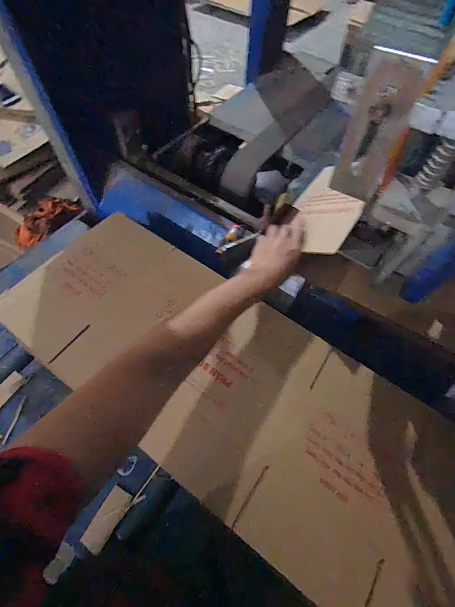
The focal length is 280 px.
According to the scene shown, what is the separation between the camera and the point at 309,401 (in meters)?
0.393

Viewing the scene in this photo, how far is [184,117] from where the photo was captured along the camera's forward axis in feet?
2.252

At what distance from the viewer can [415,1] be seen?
0.443 metres

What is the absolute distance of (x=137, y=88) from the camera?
578 millimetres

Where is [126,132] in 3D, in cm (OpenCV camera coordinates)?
(-21.9, -37.1, 60.1)

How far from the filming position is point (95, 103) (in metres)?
0.532

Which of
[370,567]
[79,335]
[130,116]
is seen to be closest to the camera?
[370,567]

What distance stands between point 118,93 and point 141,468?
71.1 centimetres

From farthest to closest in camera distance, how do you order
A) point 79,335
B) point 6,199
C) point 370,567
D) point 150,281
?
1. point 6,199
2. point 150,281
3. point 79,335
4. point 370,567

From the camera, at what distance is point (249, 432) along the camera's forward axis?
0.371 metres

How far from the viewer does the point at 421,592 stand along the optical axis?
29.2 cm

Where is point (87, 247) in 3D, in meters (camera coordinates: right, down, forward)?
(-0.253, -0.101, 0.500)

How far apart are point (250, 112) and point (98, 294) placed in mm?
642

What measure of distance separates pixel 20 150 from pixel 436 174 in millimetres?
1395

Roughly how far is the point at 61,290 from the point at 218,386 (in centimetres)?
30.3

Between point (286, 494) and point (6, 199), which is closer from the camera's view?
point (286, 494)

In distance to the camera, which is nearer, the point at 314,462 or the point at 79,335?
the point at 314,462

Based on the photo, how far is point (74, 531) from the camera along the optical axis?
1.353 ft

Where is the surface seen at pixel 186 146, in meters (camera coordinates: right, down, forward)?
(-0.101, -0.384, 0.675)

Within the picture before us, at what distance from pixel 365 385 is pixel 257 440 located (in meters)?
0.178

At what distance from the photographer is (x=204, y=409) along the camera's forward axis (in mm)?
385

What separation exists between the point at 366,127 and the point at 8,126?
4.319ft

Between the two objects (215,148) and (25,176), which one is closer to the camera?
(215,148)
